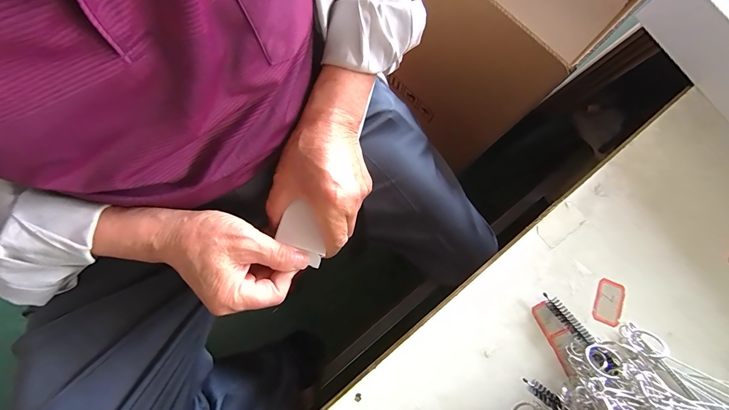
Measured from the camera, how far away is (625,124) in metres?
0.759

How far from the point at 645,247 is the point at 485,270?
0.469 ft

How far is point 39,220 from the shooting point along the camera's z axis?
0.229 metres

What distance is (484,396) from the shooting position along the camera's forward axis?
249mm

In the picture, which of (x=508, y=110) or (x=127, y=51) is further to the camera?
(x=508, y=110)

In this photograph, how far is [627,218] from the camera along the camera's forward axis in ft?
0.928

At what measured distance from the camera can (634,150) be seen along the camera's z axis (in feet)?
0.980

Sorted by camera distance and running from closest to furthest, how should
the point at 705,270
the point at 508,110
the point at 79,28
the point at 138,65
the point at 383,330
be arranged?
1. the point at 79,28
2. the point at 138,65
3. the point at 705,270
4. the point at 508,110
5. the point at 383,330

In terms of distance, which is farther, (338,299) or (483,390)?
(338,299)

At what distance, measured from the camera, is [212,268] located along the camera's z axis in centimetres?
25.2

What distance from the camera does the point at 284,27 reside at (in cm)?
21.6

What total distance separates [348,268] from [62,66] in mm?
712

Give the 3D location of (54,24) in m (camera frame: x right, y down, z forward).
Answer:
(-0.135, -0.079, 0.138)

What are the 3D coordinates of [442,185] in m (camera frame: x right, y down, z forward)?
(0.110, -0.027, 0.446)

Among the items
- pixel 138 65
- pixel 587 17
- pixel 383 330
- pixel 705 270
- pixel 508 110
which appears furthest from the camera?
pixel 587 17

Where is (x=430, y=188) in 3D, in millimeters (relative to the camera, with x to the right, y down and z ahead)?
(92, -22, 435)

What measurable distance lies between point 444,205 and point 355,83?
0.715ft

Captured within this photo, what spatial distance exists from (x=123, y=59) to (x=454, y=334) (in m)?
0.288

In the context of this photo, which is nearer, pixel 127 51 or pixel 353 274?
pixel 127 51

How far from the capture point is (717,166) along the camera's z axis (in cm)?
30.4

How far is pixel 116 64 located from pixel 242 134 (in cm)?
9.2

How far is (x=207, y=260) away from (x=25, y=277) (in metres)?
0.142

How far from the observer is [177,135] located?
0.221m
